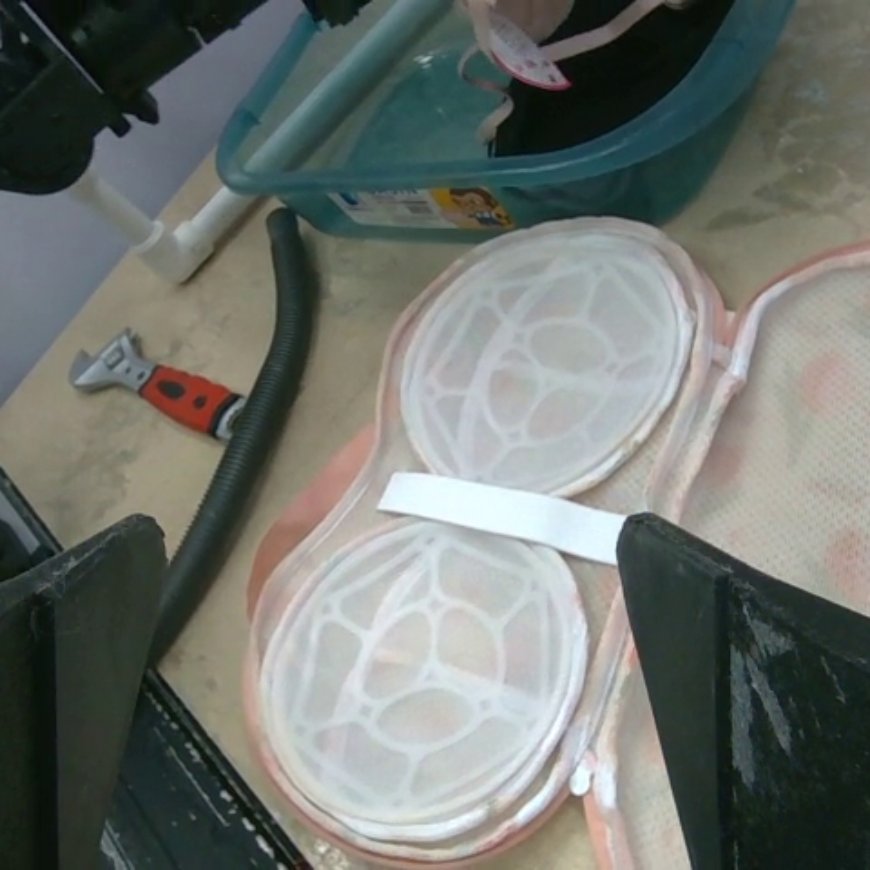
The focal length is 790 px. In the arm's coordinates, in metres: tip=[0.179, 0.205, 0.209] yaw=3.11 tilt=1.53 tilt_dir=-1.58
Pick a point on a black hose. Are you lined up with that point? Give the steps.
Black hose: at (200, 557)
Spot straight below the gripper: (677, 763)
Offset right in the image ~ -0.236 m
Offset up in the image ~ 0.141 m
Image right, in the arm's axes = (cos(yaw), sin(yaw)) = (cos(3.11), sin(3.11)) = (-1.000, 0.032)
Image up, in the arm's axes = (-sin(yaw), cos(yaw)) = (-0.032, -1.000)
Move = offset right * image right + offset up * image up = -0.236 * (-1.000, 0.032) + 0.141 * (-0.032, -1.000) = (0.231, -0.149) m
New position = tip + move = (0.179, 0.205) + (0.231, -0.149) = (0.410, 0.056) m
Distance to move = sqrt(0.231**2 + (-0.149)**2) = 0.275 m
Lined up (within 0.02 m)? 0.275 >= 0.02, so no
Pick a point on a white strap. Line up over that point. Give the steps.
White strap: at (521, 515)
Spot straight below the gripper: (677, 763)
Offset right in the image ~ -0.043 m
Offset up in the image ~ 0.111 m
Image right, in the arm's axes = (cos(yaw), sin(yaw)) = (cos(3.11), sin(3.11)) = (-1.000, 0.032)
Image up, in the arm's axes = (-sin(yaw), cos(yaw)) = (-0.032, -1.000)
Move = offset right * image right + offset up * image up = -0.043 * (-1.000, 0.032) + 0.111 * (-0.032, -1.000) = (0.039, -0.112) m
New position = tip + move = (0.179, 0.205) + (0.039, -0.112) = (0.218, 0.093) m
Distance to move = sqrt(0.039**2 + (-0.112)**2) = 0.119 m
Already lined up (within 0.02 m)? 0.119 >= 0.02, so no
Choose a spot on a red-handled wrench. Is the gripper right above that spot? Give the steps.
Red-handled wrench: at (200, 403)
Spot straight below the gripper: (677, 763)
Offset right in the image ~ -0.259 m
Offset up in the image ~ 0.264 m
Image right, in the arm's axes = (cos(yaw), sin(yaw)) = (cos(3.11), sin(3.11)) = (-1.000, 0.032)
Image up, in the arm's axes = (-sin(yaw), cos(yaw)) = (-0.032, -1.000)
Move = offset right * image right + offset up * image up = -0.259 * (-1.000, 0.032) + 0.264 * (-0.032, -1.000) = (0.251, -0.272) m
New position = tip + move = (0.179, 0.205) + (0.251, -0.272) = (0.430, -0.067) m
Distance to move = sqrt(0.251**2 + (-0.272)**2) = 0.370 m
Lined up (within 0.02 m)? 0.370 >= 0.02, so no
